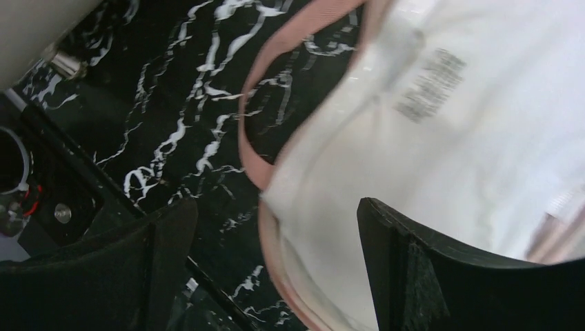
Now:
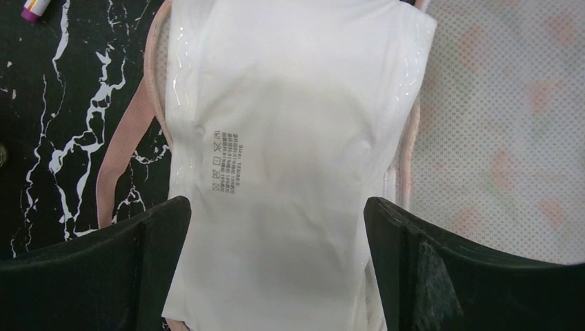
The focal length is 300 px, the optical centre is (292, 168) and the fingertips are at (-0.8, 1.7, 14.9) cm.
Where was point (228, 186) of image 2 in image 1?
[417, 113]
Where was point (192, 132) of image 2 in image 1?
[406, 38]
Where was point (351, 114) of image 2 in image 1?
out of view
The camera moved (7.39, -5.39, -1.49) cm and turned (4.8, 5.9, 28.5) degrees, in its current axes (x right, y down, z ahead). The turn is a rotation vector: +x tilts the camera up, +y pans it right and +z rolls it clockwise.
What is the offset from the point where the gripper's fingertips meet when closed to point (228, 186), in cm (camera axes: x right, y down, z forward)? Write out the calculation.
Match in image 1: (417, 113)
Lens distortion: small
With the camera's turn undone = (417, 113) rotated by (-4.8, -5.9, -28.5) degrees = (349, 96)
Shift in x = 349 − 228 = 121 px
Pixels from centre = 349 − 292 = 57 px
Depth = (focal length × move right − pixels from centre × move ahead) ÷ shift = (300 × 7.39 − 57 × (-1.49)) ÷ 121 = (2217 − (-84.93)) ÷ 121 = 2301.93 ÷ 121 = 19.0 cm
Right of the camera = (x − centre x) × depth ÷ focal length = (228 − 292) × 19.0 ÷ 300 = -4.1 cm
Down from the camera = (y − centre y) × depth ÷ focal length = (186 − 168) × 19.0 ÷ 300 = 1.1 cm
From the fingertips = (right, down, depth) − fingertips = (-4.1, 1.1, 19.0) − (-0.8, 1.7, 14.9) = (-3.3, -0.6, 4.1) cm
If I closed now, would that point be between the fingertips? no
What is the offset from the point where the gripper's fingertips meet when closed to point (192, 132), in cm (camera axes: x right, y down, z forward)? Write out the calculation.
Match in image 1: (406, 38)
Lens distortion: small
With the camera's turn undone = (406, 38) rotated by (-4.8, -5.9, -28.5) degrees = (305, 40)
Shift in x = 305 − 192 = 113 px
Pixels from centre = 305 − 292 = 13 px
Depth = (focal length × move right − pixels from centre × move ahead) ÷ shift = (300 × 7.39 − 13 × (-1.49)) ÷ 113 = (2217 − (-19.37)) ÷ 113 = 2236.37 ÷ 113 = 19.8 cm
Right of the camera = (x − centre x) × depth ÷ focal length = (192 − 292) × 19.8 ÷ 300 = -6.6 cm
Down from the camera = (y − centre y) × depth ÷ focal length = (132 − 168) × 19.8 ÷ 300 = -2.4 cm
From the fingertips = (right, down, depth) − fingertips = (-6.6, -2.4, 19.8) − (-0.8, 1.7, 14.9) = (-5.8, -4.1, 4.9) cm
If I closed now, would that point be between the fingertips? no
